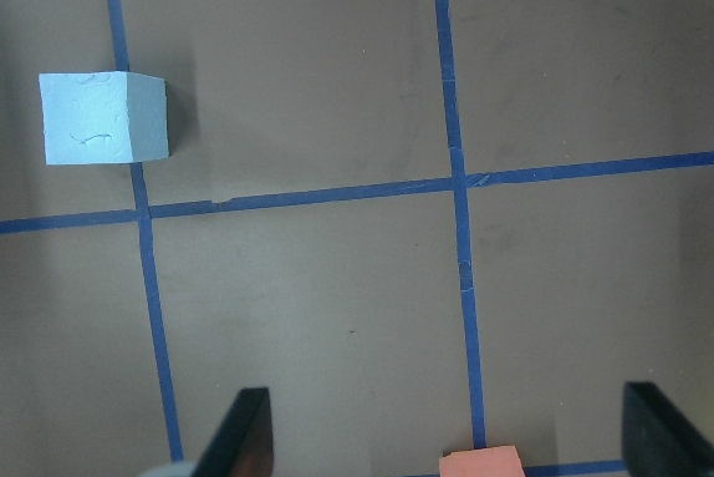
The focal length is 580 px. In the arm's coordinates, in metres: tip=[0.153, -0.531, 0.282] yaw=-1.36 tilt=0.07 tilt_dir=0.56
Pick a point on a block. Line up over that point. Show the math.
Block: at (103, 117)
Where the gripper would land: (426, 246)
Error right in the image ≈ -0.212 m
Error up in the image ≈ 0.101 m
Image right, in the arm's axes = (cos(yaw), sin(yaw)) = (cos(-1.36), sin(-1.36)) = (0.209, -0.978)
Image up, in the arm's axes = (-sin(yaw), cos(yaw)) = (0.978, 0.209)
Move = error right × image right + error up × image up = -0.212 × (0.209, -0.978) + 0.101 × (0.978, 0.209) = (0.054, 0.228) m
New position = tip + move = (0.153, -0.531) + (0.054, 0.228) = (0.207, -0.303) m
Distance to move = √(0.054² + 0.228²) = 0.234 m
Lined up to begin with (within 0.02 m)? 0.234 ≥ 0.02, so no
